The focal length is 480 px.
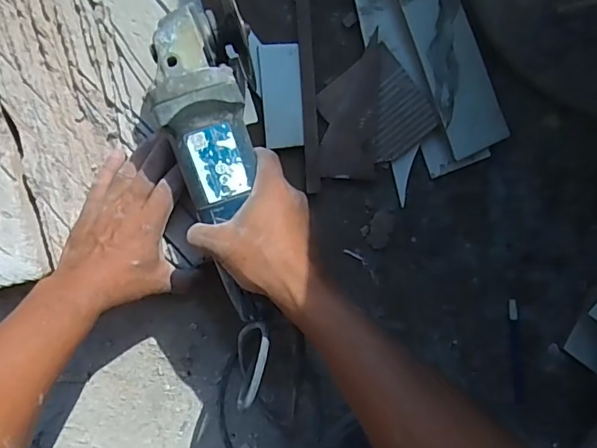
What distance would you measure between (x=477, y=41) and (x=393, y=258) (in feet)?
0.840

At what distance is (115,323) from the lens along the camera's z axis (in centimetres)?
52.6

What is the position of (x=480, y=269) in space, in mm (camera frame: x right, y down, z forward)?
(218, 55, 571)

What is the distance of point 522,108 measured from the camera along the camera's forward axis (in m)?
0.538

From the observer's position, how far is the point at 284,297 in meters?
0.342

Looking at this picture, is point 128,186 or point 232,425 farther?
point 232,425

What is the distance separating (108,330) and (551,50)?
0.517 meters

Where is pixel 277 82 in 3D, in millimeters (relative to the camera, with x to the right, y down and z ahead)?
(-23, -155, 523)

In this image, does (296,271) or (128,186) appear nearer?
(296,271)

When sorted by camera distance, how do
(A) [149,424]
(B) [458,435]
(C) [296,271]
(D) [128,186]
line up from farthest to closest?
1. (A) [149,424]
2. (D) [128,186]
3. (C) [296,271]
4. (B) [458,435]

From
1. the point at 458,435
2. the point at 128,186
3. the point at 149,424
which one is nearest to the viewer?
the point at 458,435

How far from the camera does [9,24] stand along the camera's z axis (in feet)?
1.418

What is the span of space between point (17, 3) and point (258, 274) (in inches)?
13.10

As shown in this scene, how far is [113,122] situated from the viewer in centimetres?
44.7

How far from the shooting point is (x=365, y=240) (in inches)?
21.68

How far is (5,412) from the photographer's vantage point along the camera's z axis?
288 millimetres

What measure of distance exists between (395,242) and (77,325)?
0.349 meters

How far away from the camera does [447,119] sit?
51.6 cm

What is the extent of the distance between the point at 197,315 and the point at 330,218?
18.4 cm

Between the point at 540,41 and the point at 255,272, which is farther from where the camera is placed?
the point at 540,41

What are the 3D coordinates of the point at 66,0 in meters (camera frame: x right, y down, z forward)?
(-0.209, -0.200, 0.433)

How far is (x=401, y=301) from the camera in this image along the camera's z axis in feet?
1.859

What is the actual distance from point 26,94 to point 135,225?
0.543ft
